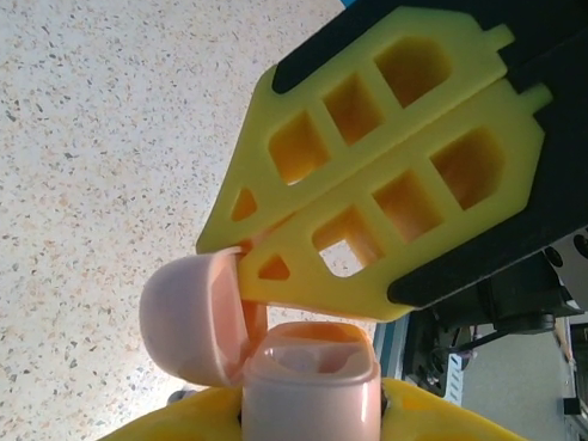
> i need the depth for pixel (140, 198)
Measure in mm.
283
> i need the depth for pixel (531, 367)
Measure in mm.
705
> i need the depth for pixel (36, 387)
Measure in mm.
215
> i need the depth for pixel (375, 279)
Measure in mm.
76
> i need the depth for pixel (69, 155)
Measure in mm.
258
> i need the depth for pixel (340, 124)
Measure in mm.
86
